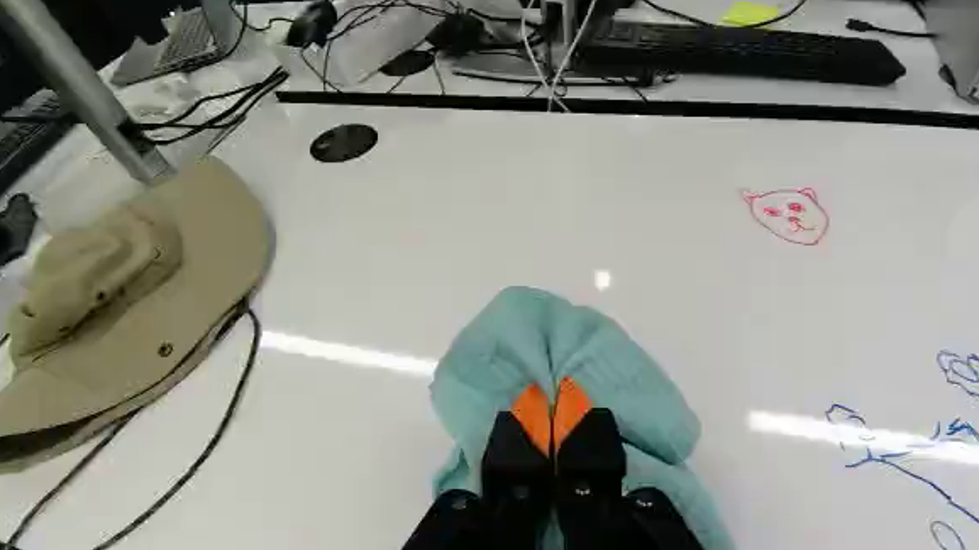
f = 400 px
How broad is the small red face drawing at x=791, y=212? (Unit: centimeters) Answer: 7.3 cm.
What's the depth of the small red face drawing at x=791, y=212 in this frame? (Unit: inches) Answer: 16.4 in.
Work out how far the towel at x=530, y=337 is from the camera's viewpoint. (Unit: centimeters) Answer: 20.4 cm.
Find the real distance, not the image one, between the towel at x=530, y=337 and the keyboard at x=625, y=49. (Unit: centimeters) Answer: 55.2 cm.
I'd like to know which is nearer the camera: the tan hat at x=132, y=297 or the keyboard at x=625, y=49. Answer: The tan hat.
